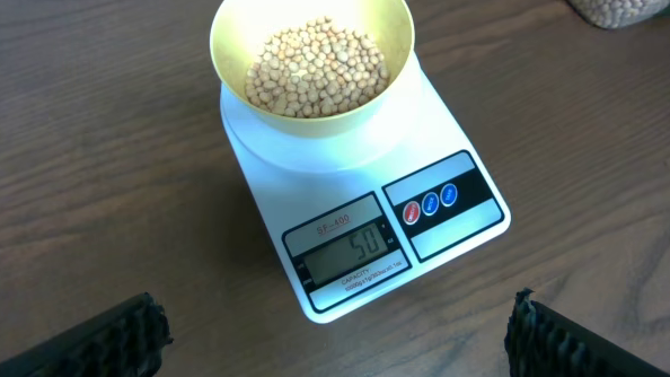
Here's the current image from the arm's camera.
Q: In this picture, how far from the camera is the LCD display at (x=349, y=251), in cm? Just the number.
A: 23.3
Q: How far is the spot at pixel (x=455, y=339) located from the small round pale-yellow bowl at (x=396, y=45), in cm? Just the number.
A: 19.1
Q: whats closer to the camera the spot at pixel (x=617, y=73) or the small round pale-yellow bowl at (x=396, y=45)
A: small round pale-yellow bowl at (x=396, y=45)
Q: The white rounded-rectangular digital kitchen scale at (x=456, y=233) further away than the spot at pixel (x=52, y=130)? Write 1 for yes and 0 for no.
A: 0
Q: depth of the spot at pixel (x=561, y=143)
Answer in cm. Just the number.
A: 28.0
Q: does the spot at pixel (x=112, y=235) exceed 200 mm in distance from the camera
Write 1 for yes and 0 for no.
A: 1
